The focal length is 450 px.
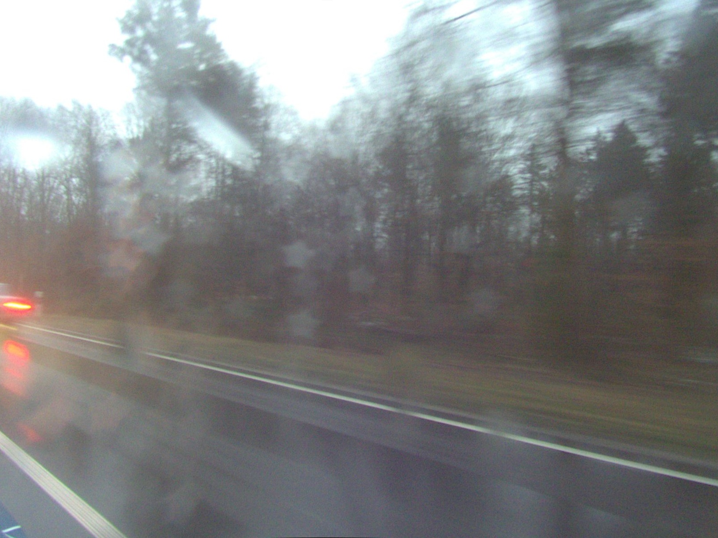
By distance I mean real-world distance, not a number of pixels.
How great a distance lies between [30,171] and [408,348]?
2217 inches

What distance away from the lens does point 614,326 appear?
34.8ft

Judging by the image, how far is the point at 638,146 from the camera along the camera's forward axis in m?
8.78

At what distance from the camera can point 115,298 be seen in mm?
24726

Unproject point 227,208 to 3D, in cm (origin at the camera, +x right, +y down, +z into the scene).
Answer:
(-652, -288, 2164)

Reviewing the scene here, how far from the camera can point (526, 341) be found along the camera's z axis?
10.5 meters

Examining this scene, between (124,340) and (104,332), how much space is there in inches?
96.7

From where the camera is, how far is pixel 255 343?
14195 mm

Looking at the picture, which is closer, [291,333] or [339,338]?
[339,338]

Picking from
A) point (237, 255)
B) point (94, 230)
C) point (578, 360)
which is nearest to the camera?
point (578, 360)

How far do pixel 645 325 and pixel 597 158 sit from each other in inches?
135

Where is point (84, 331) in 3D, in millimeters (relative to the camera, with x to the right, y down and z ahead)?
(-8635, 1908, 13530)

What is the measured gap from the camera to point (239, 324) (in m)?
15.4

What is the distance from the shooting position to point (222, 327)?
15.9 m

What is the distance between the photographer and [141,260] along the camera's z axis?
35.4 metres

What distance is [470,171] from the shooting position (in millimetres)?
10108

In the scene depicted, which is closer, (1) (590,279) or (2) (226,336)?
(1) (590,279)

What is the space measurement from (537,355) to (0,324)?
12781mm

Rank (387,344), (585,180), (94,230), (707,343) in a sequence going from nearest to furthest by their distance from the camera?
(585,180) < (387,344) < (707,343) < (94,230)

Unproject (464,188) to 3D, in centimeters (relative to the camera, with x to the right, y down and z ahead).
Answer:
(294, -220, 1282)

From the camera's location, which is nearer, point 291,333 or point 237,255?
point 291,333

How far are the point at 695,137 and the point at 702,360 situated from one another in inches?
361

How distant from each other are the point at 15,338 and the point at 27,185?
53.0 metres
